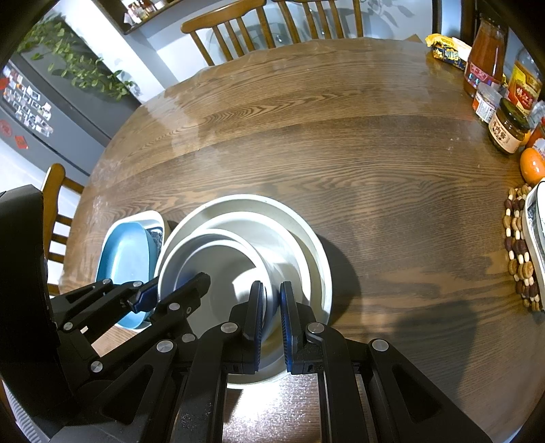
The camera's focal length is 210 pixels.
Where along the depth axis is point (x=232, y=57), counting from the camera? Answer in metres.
Its depth is about 0.802 metres.
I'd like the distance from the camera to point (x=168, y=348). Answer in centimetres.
6.4 centimetres, roughly.
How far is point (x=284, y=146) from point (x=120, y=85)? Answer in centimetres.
Around 135.1 centimetres.
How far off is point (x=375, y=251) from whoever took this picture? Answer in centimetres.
That's 16.6 centimetres.
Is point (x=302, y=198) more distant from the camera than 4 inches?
Yes.
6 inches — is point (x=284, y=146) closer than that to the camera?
No.
